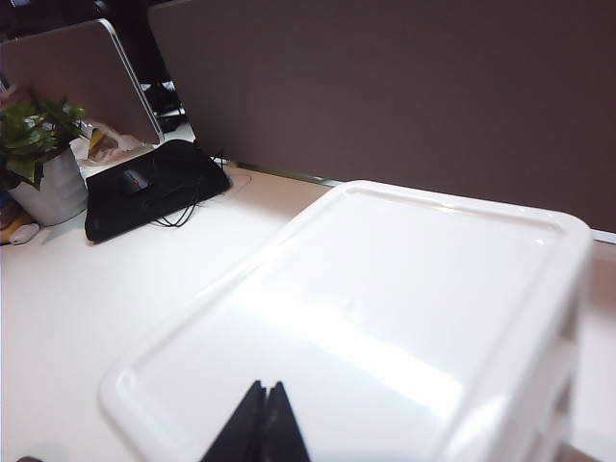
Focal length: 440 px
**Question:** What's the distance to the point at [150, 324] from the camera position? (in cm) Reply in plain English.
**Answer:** About 59.4 cm.

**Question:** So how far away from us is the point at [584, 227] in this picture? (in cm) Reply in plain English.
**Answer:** Roughly 17.2 cm from the viewpoint.

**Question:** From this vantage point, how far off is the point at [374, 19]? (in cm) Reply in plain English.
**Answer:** It's roughly 52.6 cm from the lens.

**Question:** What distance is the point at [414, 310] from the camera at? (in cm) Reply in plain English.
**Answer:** About 15.8 cm.

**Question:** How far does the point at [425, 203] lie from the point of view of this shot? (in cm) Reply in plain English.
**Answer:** About 21.4 cm from the camera.

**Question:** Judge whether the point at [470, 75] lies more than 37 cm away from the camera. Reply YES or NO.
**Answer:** YES

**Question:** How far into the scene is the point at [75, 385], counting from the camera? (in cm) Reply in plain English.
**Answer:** It's about 53.4 cm away.

